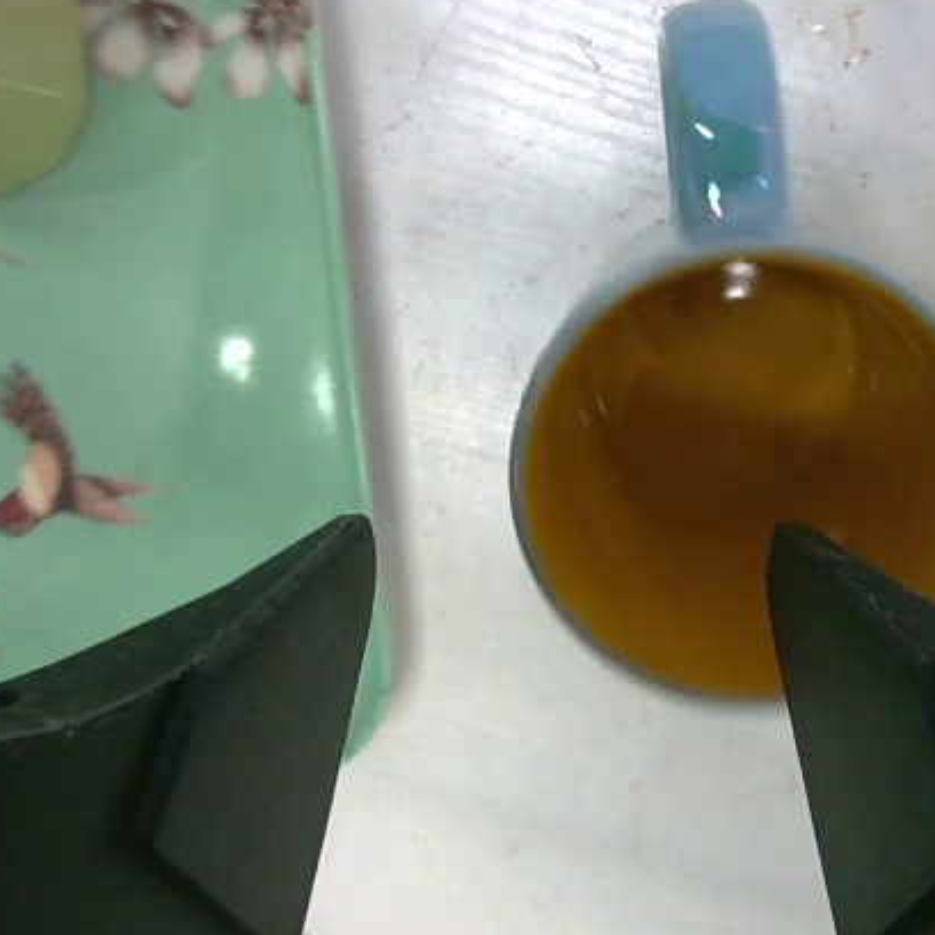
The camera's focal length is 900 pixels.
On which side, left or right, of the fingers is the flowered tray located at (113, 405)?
left
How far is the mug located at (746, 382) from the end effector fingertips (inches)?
4.4
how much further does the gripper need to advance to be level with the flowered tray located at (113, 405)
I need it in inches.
4.0
